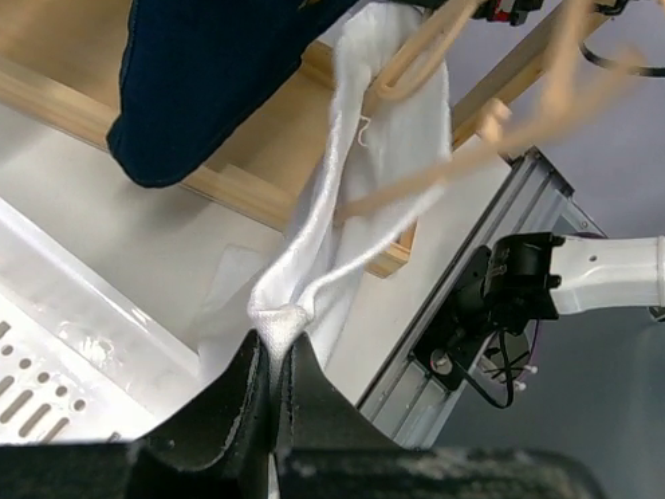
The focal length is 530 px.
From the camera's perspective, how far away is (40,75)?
0.491 meters

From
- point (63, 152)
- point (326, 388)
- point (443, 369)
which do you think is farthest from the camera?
point (443, 369)

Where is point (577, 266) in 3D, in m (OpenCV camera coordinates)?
(0.228, 0.016, 0.503)

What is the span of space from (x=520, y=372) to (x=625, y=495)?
20.7cm

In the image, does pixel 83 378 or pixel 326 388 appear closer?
pixel 326 388

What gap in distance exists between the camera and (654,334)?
79.8cm

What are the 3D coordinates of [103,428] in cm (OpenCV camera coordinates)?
(-19.1, 14.9, 42.0)

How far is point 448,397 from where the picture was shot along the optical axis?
0.598 m

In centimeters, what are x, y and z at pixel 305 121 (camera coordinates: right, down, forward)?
(-3.4, -15.6, 65.5)

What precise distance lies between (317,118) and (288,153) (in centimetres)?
7.1

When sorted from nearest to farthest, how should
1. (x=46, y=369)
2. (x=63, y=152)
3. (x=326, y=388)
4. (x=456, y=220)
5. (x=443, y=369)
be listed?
(x=326, y=388) → (x=46, y=369) → (x=63, y=152) → (x=443, y=369) → (x=456, y=220)

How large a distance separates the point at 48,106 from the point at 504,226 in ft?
1.891

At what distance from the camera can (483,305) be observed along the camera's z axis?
58.4cm

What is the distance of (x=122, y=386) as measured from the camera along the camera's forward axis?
43.4cm

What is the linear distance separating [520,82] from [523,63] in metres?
0.018

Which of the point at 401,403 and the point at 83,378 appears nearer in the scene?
the point at 83,378

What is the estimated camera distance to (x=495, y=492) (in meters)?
0.032

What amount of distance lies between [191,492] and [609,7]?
1.127ft

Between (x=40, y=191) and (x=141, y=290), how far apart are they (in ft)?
0.444

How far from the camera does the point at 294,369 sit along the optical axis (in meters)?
0.107

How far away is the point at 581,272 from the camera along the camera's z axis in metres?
0.498

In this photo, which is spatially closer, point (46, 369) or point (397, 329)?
point (46, 369)

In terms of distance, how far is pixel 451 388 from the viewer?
596 millimetres
